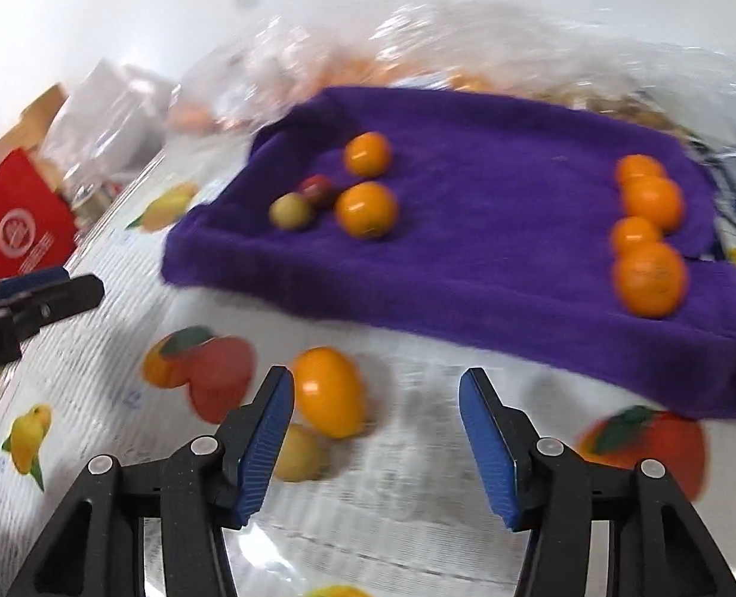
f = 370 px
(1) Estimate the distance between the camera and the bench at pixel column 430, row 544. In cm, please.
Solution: 12.7
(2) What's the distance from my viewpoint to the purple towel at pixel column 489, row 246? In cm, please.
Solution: 20.8
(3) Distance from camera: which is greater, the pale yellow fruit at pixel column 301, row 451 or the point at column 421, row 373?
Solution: point at column 421, row 373
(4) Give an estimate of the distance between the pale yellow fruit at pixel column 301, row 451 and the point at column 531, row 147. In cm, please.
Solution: 27.3
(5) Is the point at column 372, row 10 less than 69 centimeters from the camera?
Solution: Yes.
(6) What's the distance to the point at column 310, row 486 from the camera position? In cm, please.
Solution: 14.9
